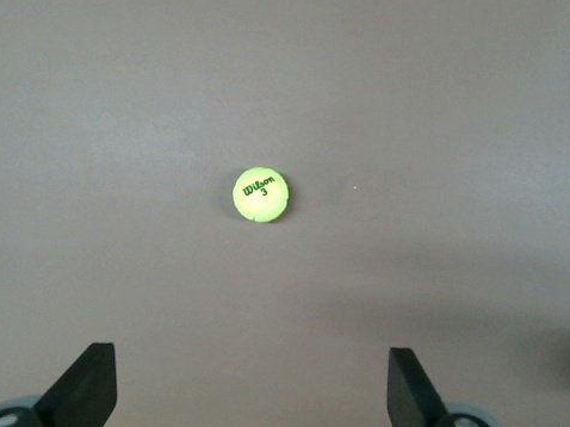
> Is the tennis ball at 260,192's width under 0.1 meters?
yes
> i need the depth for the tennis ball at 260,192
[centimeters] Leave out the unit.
55.5
